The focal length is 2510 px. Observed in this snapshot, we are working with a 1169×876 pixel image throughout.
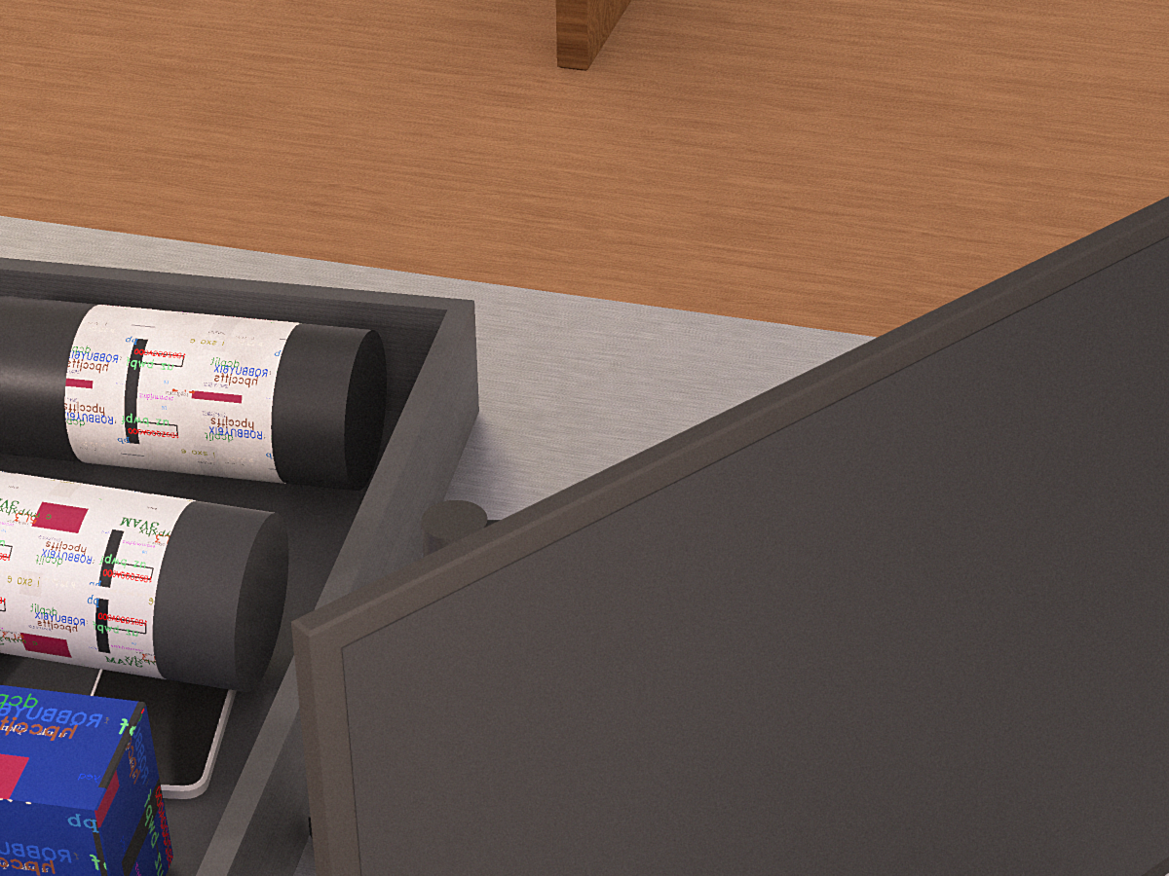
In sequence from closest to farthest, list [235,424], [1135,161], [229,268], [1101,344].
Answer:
[1101,344] < [235,424] < [229,268] < [1135,161]

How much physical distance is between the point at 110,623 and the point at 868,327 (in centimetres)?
187.5

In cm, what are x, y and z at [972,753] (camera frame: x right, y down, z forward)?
(13.3, 10.8, 85.8)

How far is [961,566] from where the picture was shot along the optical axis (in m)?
0.800

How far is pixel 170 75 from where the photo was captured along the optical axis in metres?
3.531

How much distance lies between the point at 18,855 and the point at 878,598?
1.478ft

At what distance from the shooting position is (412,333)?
1410mm

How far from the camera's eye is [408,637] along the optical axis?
25.35 inches

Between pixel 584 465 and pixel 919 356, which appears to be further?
pixel 584 465

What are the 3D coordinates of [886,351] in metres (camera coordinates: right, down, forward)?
(0.087, -0.025, 0.725)

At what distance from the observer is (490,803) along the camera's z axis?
697 millimetres

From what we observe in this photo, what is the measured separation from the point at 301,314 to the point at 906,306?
5.502ft

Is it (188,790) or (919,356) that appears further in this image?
(188,790)

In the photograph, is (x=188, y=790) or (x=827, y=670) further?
(x=188, y=790)

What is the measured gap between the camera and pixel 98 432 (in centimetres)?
135.2

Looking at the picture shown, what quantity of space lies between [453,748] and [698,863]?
5.26 inches

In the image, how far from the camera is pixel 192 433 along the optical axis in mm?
1340

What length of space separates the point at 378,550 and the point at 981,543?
49.3cm

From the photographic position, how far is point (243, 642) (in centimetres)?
119.3

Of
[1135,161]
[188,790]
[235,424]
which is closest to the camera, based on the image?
[188,790]

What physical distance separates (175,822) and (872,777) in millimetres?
449

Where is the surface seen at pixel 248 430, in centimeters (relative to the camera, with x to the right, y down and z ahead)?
(-17.8, -0.4, 133.3)

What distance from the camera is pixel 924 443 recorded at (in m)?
0.756
